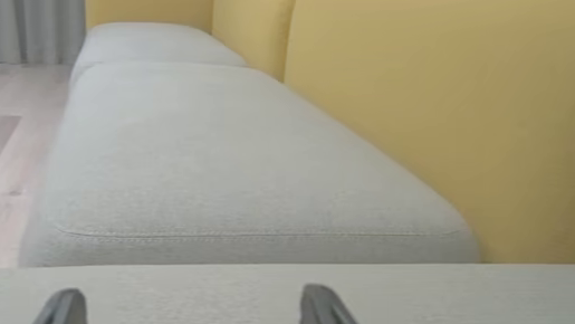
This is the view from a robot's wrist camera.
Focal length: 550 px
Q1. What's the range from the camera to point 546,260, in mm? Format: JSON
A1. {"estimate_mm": 706}

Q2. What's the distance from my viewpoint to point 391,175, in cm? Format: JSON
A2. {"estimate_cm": 81}

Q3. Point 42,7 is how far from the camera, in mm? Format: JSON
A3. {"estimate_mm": 3430}

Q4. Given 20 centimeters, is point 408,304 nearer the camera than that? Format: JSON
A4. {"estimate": false}

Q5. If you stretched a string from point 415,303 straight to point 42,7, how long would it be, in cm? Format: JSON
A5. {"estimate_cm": 359}

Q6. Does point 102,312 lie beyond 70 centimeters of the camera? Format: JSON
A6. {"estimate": false}

